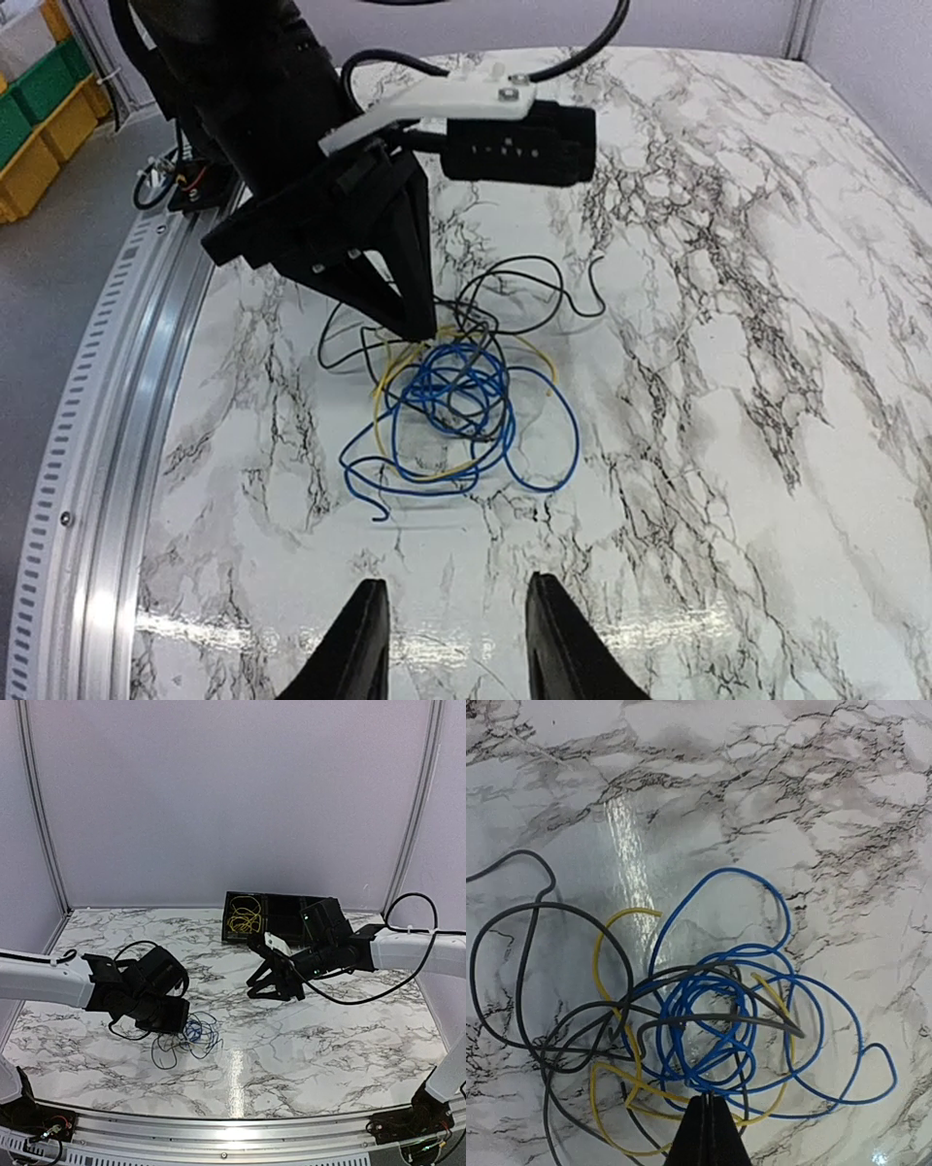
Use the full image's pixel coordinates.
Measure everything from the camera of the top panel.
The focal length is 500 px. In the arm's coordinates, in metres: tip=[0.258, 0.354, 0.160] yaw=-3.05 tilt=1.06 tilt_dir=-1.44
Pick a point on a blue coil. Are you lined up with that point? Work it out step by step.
Blue coil: at (439, 386)
Going straight down, the gripper lands at: (482, 631)
Gap right in the picture ~ -0.020 m
Gap up in the picture ~ 0.138 m
Picture right, in the arm's axes = (cos(yaw), sin(yaw)) = (cos(-3.05), sin(-3.05)) = (-0.996, -0.091)
Picture up, in the arm's axes = (-sin(yaw), cos(yaw)) = (0.091, -0.996)
Move = gap right * picture right + gap up * picture up = -0.020 * (-0.996, -0.091) + 0.138 * (0.091, -0.996) = (0.032, -0.136) m
Target = tip + move = (0.258, 0.354) + (0.032, -0.136) = (0.290, 0.218) m
Distance to move = sqrt(0.032**2 + (-0.136)**2) = 0.140 m
Lined up (within 0.02 m)? 0.140 >= 0.02, so no
